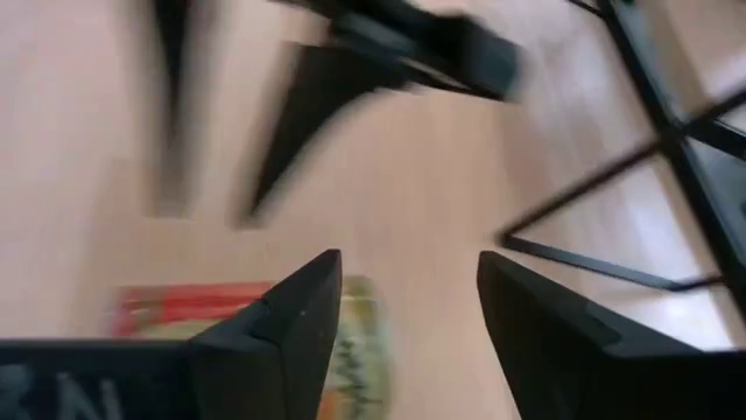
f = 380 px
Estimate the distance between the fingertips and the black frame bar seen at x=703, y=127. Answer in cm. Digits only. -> 16.2
